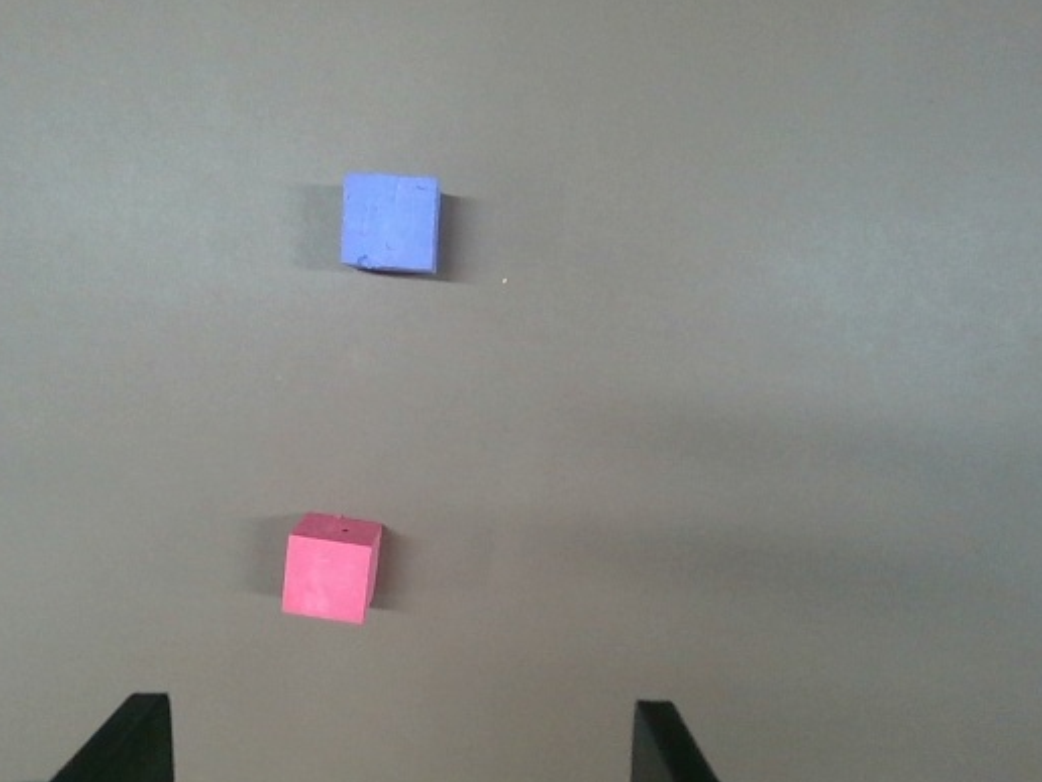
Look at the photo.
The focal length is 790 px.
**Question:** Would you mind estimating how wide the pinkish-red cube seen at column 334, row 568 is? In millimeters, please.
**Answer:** It's about 66 millimeters across.

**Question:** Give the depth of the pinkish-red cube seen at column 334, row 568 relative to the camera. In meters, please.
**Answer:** I'd say 0.554 meters.

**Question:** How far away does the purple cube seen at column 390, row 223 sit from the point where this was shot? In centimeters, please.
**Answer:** I'd say 51.1 centimeters.

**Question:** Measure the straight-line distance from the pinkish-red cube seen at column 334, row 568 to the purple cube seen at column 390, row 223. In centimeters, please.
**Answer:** approx 24.0 centimeters

